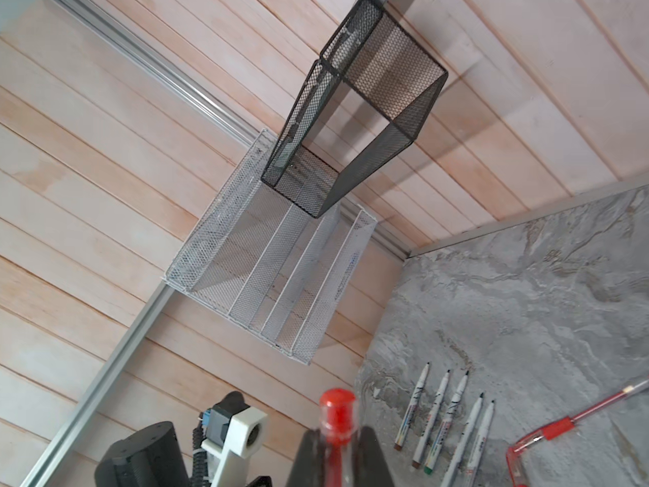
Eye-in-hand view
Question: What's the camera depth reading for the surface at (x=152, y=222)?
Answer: roughly 713 mm

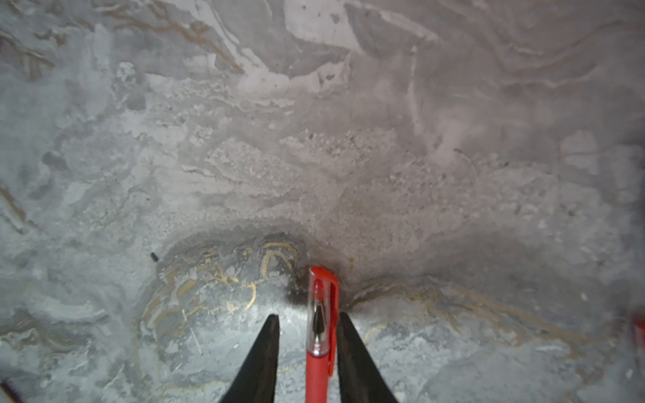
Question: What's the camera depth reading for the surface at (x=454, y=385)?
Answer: roughly 102 mm

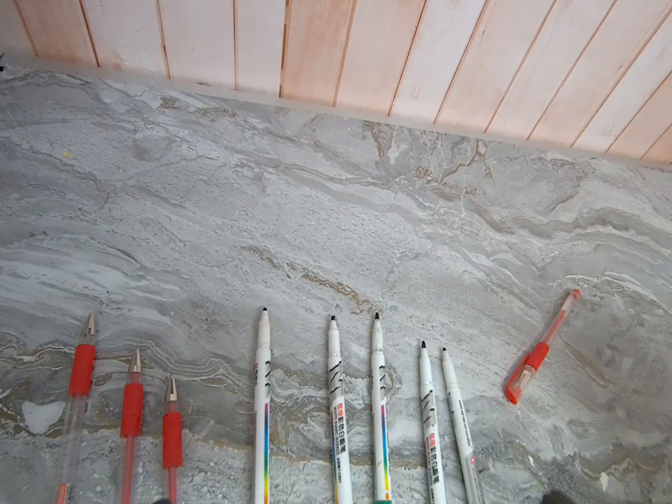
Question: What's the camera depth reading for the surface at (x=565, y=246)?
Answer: roughly 409 mm

